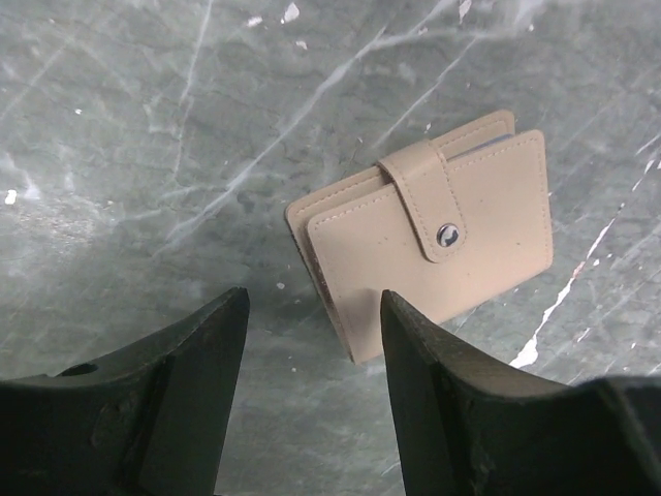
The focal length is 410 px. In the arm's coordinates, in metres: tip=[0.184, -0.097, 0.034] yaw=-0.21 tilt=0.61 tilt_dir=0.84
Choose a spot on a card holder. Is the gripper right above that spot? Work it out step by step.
Card holder: pixel (434, 222)
Where the gripper would land: (321, 286)
Error right in the picture ≈ 0.044 m
Error up in the picture ≈ 0.025 m
Picture right, in the arm's axes = (cos(yaw), sin(yaw)) = (cos(-0.21), sin(-0.21)) = (0.978, -0.208)
Picture up, in the arm's axes = (-sin(yaw), cos(yaw)) = (0.208, 0.978)
Move = error right × picture right + error up × picture up = 0.044 × (0.978, -0.208) + 0.025 × (0.208, 0.978) = (0.048, 0.015) m
Goal = tip + move = (0.184, -0.097) + (0.048, 0.015) = (0.232, -0.082) m
Distance to move = √(0.048² + 0.015²) = 0.050 m
Lined up (within 0.02 m)? 0.050 ≥ 0.02, so no
